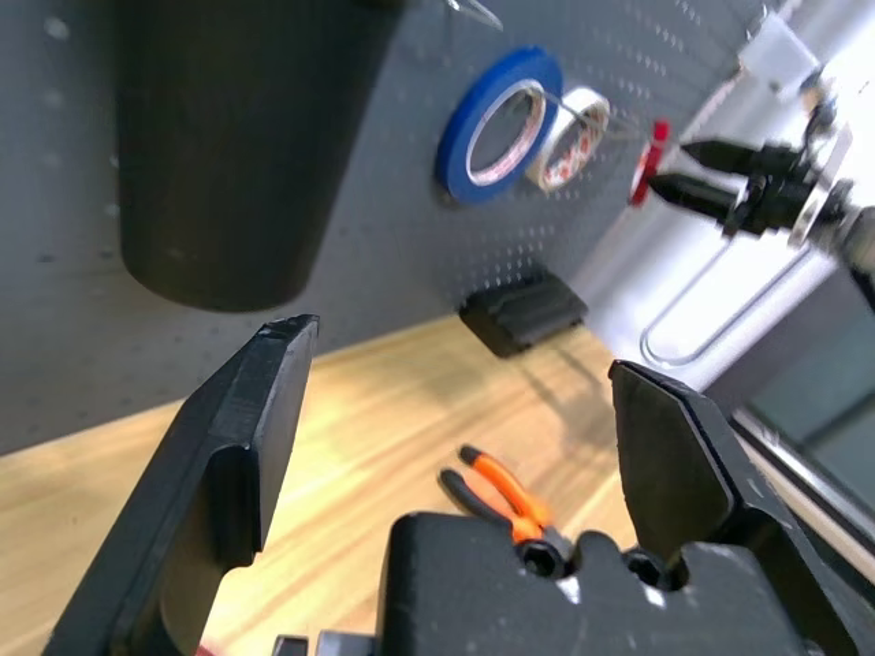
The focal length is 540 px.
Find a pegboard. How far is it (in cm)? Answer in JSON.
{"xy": [99, 349], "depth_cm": 29.0}
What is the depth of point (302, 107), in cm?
13.8
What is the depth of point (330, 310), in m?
0.42
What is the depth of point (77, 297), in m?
0.26
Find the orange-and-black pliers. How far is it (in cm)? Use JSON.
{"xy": [551, 559], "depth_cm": 6.2}
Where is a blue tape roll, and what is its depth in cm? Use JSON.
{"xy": [527, 69], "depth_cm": 35.6}
